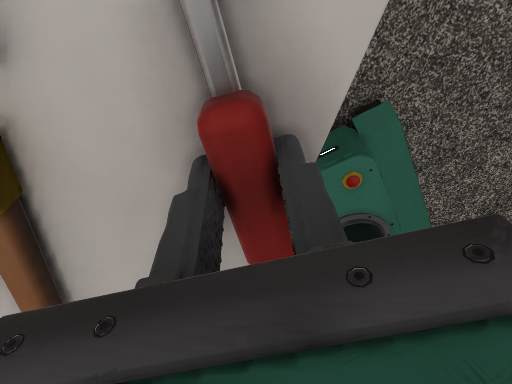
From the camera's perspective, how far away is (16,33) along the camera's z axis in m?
0.135

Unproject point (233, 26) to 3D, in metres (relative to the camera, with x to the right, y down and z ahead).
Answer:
(-0.010, -0.070, 0.136)

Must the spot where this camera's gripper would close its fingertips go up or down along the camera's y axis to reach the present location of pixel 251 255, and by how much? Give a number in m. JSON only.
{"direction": "down", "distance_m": 0.044}

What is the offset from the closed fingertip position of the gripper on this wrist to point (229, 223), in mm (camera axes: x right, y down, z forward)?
(-13, 33, 45)

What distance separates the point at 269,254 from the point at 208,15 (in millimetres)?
102

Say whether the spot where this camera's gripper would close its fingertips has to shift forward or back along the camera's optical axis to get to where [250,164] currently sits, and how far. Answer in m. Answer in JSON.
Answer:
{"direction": "back", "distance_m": 0.028}

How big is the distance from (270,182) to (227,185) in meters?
0.018

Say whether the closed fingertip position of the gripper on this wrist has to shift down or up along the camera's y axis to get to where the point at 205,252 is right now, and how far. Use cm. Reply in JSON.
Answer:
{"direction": "down", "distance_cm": 3.3}

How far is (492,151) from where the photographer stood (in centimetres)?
102.5

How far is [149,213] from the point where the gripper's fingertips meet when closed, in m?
0.076

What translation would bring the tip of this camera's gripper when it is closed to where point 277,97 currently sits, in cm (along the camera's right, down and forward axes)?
(1.4, -3.2, 0.2)

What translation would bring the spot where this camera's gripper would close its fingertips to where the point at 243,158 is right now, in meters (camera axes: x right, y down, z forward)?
(-0.001, 0.001, -0.029)

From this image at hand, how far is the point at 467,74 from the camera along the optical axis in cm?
88.4

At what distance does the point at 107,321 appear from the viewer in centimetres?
6.4

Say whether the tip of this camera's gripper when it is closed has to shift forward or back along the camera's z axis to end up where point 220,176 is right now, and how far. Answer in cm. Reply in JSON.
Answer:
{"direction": "back", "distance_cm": 2.3}

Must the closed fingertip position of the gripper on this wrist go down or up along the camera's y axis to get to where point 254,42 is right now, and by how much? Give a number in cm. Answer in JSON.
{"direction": "up", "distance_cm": 5.1}

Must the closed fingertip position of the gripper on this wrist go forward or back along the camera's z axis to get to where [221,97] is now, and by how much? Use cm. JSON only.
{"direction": "back", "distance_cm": 2.9}

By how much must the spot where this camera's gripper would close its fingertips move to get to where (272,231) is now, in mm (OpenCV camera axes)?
(11, 31, -8)

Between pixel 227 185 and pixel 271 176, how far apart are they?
0.018 m

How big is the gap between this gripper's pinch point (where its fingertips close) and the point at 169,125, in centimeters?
4.5
